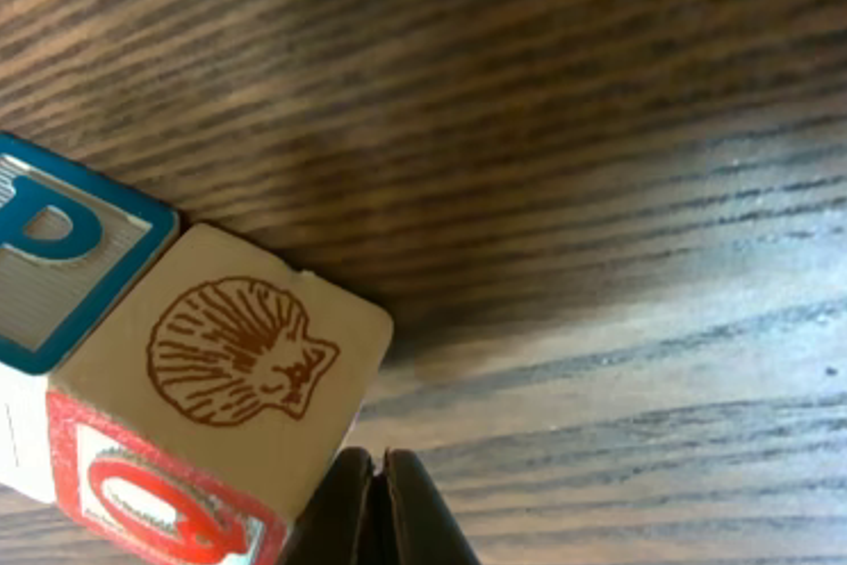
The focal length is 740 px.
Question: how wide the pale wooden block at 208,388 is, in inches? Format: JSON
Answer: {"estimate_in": 1.2}

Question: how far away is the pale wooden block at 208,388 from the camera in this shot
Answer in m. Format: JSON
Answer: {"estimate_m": 0.083}

